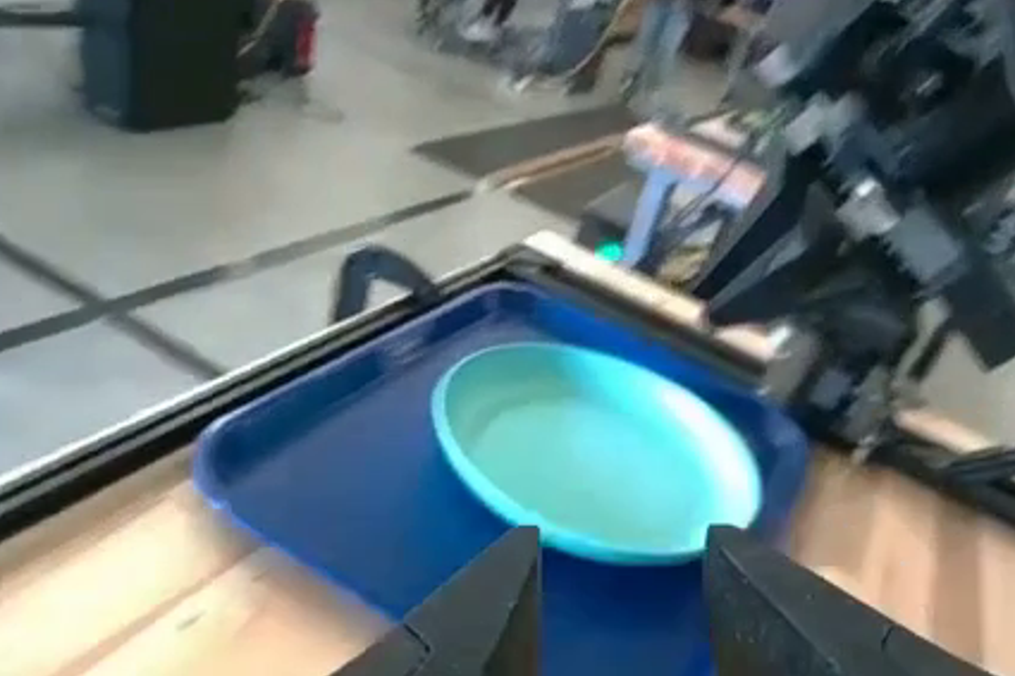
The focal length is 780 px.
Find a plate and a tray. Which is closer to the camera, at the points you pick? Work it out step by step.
Plate: pixel (595, 455), depth: about 62.3 cm
Tray: pixel (325, 471), depth: about 52.1 cm
Depths: 52.1 < 62.3
Closer: tray
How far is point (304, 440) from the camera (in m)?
0.540
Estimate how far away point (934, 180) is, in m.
0.280
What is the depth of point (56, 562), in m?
0.406
